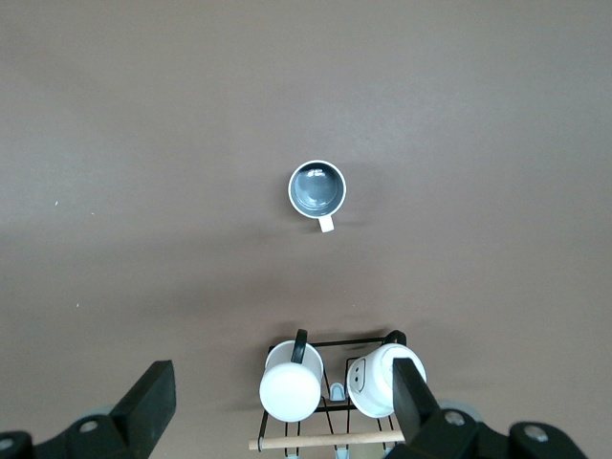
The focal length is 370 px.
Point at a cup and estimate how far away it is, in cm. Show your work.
Position in the image: (317, 184)
Edges: (306, 216), (327, 162)
Size in the image = √((327 - 306)² + (216 - 162)²) = 58 px
True size ≈ 8.9 cm
Depth = focal length · true size / size in the image = 370 · 8.9 / 58 = 56.8 cm
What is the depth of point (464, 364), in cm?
66.2
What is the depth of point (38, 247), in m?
0.643
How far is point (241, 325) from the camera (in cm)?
65.9
